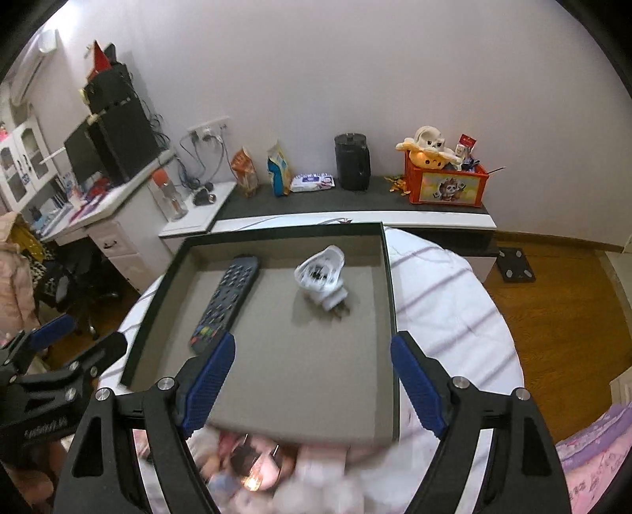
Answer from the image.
Question: Tell me the distance from the camera to the spot at 120,163.
Answer: 74.1 cm or so.

Question: How far off is the spot at 330,207 from whoever took this picture?
Answer: Maybe 93.4 cm.

Question: I'd like the distance from the camera to the spot at 281,128.
Answer: Maybe 94.2 cm.

Question: Compute the depth difference, the spot at 264,155 minus the spot at 266,103.
Answer: 19.7 cm more distance.

Question: the depth at the spot at 315,80?
Answer: It's about 76.0 cm away.

Question: What's the camera's distance to the spot at 376,313?
Answer: Maybe 26.1 cm.

Question: how far away is the spot at 376,313 from the spot at 281,128
Answer: Approximately 98.2 cm.

